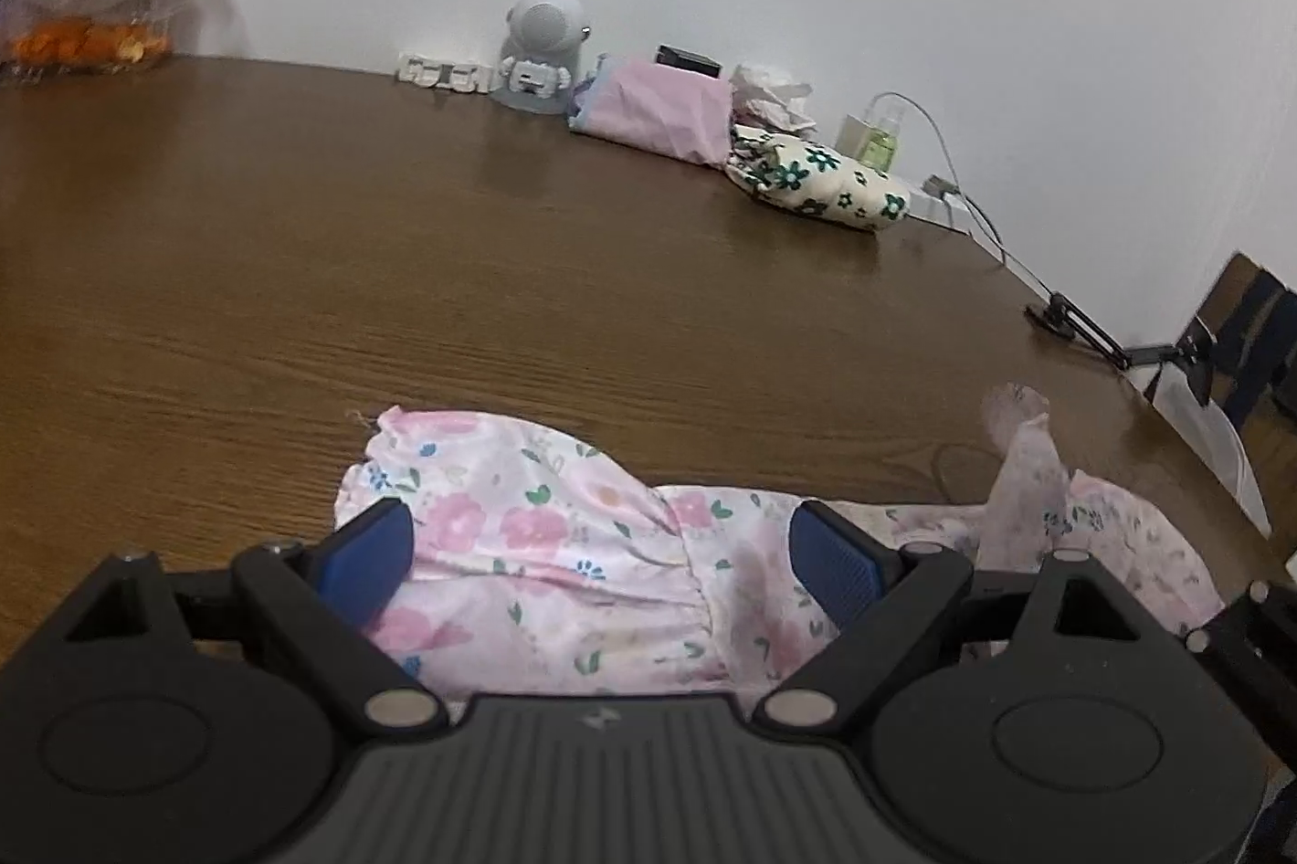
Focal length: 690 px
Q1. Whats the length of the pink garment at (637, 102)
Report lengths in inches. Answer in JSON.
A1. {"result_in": 5.8}

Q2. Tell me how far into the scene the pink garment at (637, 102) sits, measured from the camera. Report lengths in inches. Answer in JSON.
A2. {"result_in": 24.3}

